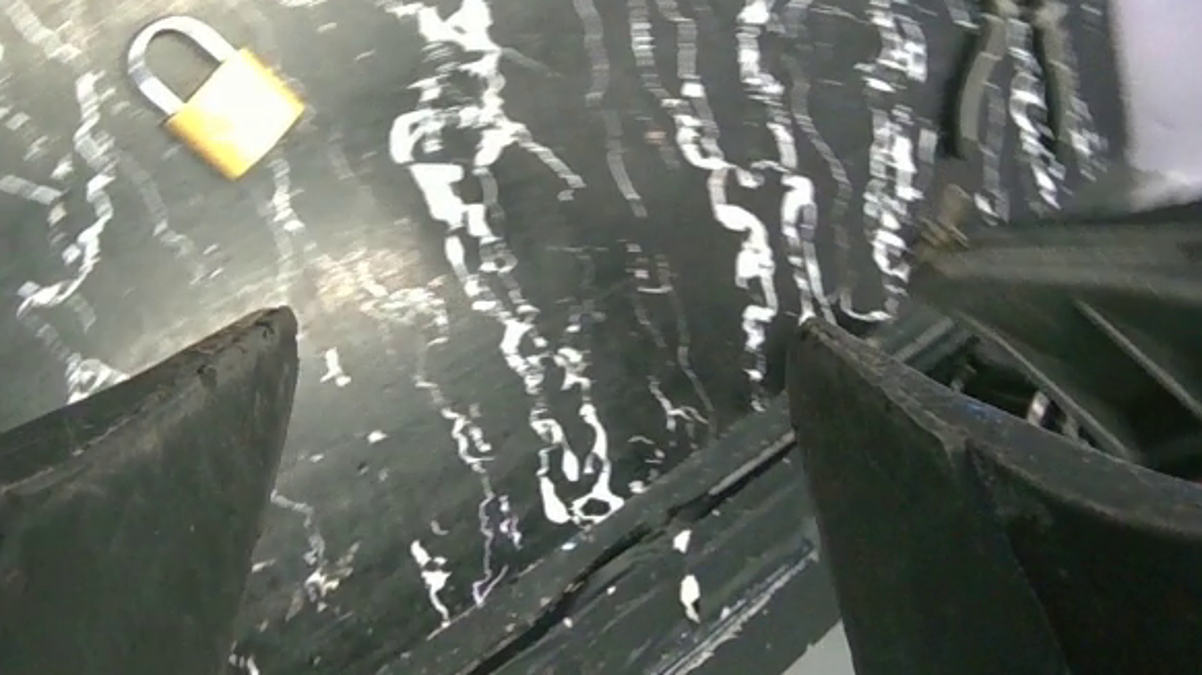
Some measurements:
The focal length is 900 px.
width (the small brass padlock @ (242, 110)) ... 0.039m.
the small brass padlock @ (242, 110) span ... 0.059m.
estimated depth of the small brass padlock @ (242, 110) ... 0.319m.
